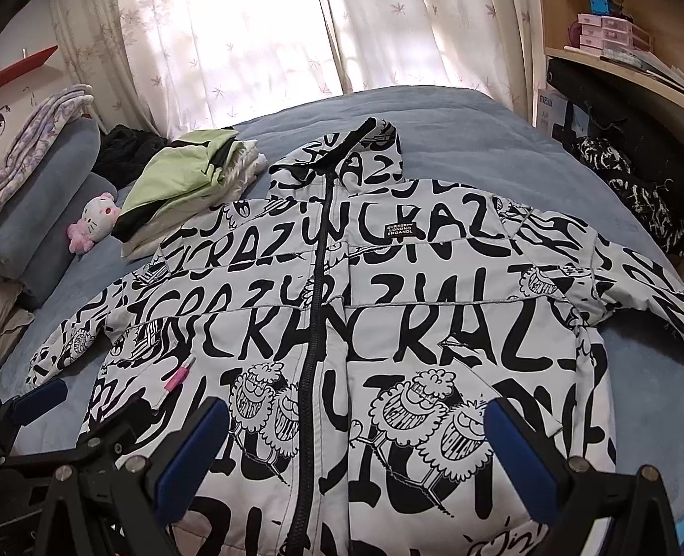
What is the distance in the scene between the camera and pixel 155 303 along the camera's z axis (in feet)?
1.28

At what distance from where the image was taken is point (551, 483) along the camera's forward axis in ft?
0.17

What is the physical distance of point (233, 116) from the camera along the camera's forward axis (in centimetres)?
123.4

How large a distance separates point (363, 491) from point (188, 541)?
0.14 metres

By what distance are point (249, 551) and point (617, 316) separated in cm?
39.8

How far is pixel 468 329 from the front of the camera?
26.7cm

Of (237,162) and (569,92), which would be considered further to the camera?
(569,92)

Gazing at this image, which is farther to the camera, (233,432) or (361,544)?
(233,432)

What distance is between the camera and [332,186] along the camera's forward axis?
20.51 inches

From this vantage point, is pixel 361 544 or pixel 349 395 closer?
pixel 361 544

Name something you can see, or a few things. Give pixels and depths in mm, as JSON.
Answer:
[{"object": "large white jacket", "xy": [405, 316], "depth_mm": 297}]

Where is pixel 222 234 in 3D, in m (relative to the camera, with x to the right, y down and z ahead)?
(-0.206, -0.078, 0.493)

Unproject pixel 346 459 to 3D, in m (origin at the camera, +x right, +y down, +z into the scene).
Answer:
(0.002, 0.122, 0.178)

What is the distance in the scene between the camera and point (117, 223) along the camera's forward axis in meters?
0.49

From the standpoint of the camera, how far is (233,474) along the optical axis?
0.620ft

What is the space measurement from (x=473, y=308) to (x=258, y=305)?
0.772ft

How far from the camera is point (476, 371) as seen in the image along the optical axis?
0.714 ft

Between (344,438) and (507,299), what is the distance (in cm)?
20.7
